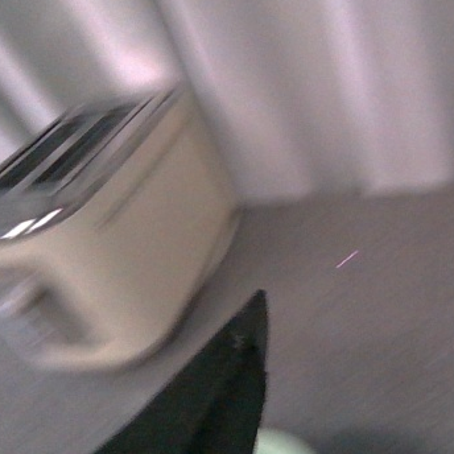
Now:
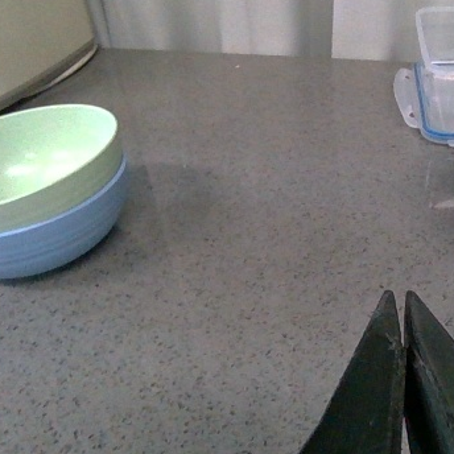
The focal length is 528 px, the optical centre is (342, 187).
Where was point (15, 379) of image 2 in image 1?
out of view
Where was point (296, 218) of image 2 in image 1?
out of view
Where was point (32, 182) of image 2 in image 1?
out of view
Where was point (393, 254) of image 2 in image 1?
out of view
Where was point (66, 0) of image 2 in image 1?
[202, 185]
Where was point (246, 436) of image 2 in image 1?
out of view
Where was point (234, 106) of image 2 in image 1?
[411, 297]
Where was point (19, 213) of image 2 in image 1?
out of view
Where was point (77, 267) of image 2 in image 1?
out of view
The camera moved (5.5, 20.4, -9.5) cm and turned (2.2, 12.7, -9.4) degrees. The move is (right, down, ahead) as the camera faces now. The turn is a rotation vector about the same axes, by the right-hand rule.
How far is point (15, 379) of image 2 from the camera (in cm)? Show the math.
Same point in image 1: out of view, so can't triangulate
Depth ≈ 27.0 cm
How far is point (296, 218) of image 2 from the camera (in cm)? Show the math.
Same point in image 1: out of view, so can't triangulate
Depth ≈ 38.8 cm
